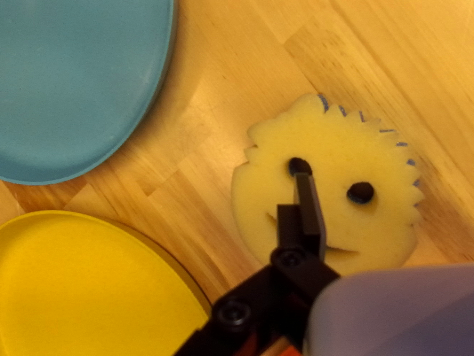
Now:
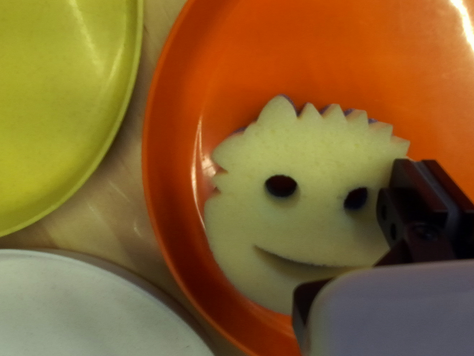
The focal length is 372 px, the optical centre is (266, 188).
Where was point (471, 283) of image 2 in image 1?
on the gripper
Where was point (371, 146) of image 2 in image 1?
moved
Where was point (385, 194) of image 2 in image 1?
on the gripper
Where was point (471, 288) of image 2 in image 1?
on the gripper
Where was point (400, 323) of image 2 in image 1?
on the gripper
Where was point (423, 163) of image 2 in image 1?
on the gripper
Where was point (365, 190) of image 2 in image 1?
moved
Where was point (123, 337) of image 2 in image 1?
out of view
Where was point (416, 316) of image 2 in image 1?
on the gripper
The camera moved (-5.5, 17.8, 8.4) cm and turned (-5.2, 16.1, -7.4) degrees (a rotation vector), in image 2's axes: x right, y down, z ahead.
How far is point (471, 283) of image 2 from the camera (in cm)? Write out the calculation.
In image 1: it moves with the camera, so can't triangulate
Estimated depth ≈ 7.5 cm
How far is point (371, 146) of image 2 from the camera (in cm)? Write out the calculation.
In image 1: it moved, so can't triangulate
Estimated depth ≈ 15.8 cm
